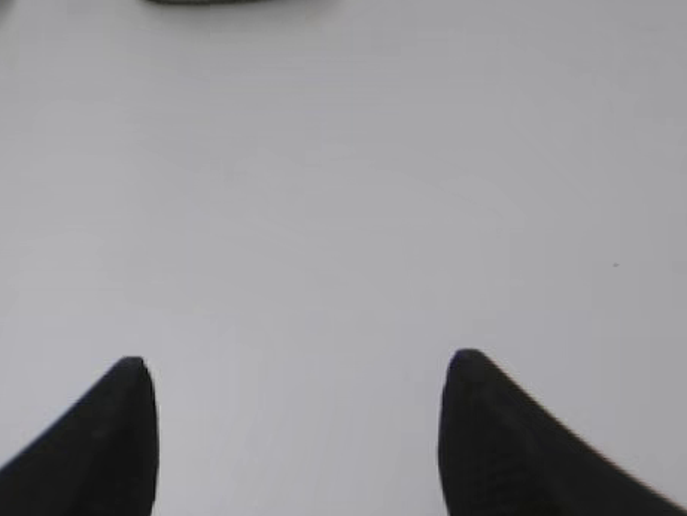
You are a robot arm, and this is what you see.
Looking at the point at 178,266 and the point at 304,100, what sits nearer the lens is the point at 178,266.
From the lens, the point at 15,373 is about 365 millimetres away.
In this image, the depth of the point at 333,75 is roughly 482 millimetres.
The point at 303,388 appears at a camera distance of 358 millimetres.
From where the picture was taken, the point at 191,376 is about 362 millimetres away.
